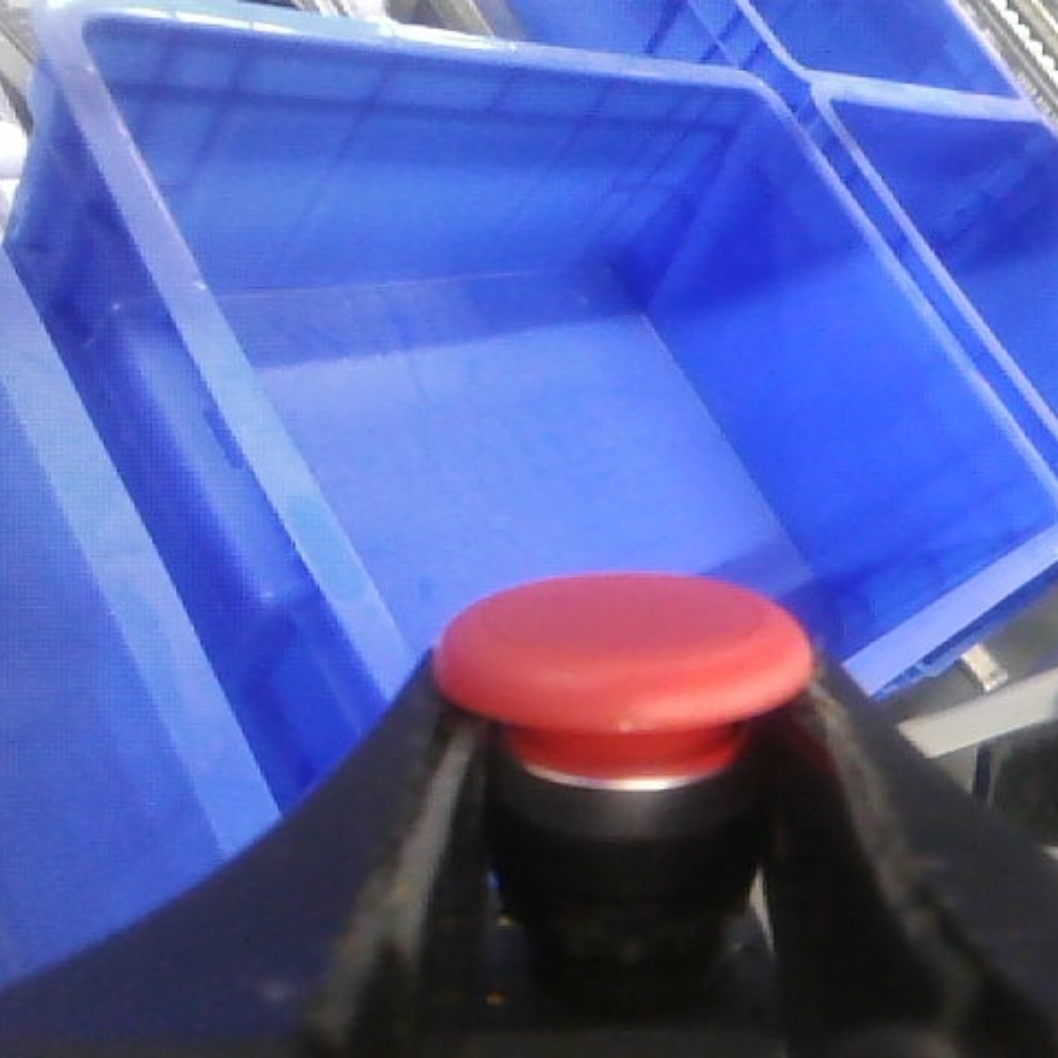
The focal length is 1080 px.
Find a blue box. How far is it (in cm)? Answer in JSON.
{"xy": [93, 783], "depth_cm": 28.3}
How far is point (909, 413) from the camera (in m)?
0.62
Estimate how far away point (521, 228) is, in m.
0.62
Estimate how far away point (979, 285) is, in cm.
107.2
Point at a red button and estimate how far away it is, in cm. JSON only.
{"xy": [616, 673], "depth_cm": 8.2}
